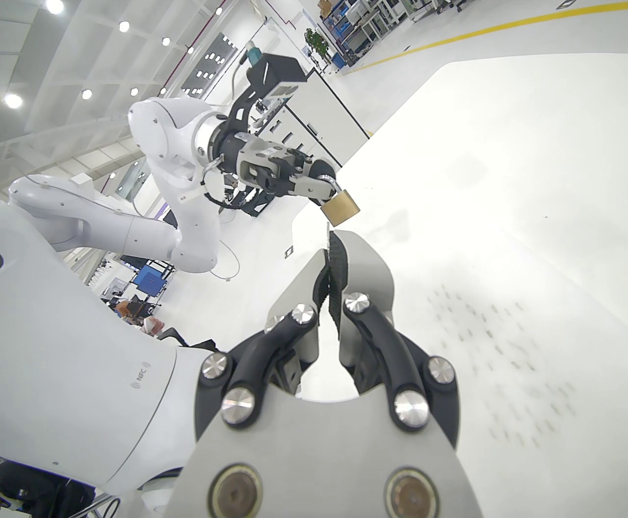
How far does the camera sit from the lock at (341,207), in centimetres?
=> 28.5 centimetres
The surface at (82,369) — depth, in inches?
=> 10.9 inches
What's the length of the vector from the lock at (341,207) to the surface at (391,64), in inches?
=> 162.2 inches
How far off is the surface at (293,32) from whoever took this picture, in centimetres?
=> 471.7 centimetres
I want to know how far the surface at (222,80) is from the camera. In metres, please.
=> 5.028 metres
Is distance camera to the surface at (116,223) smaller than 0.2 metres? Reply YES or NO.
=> NO
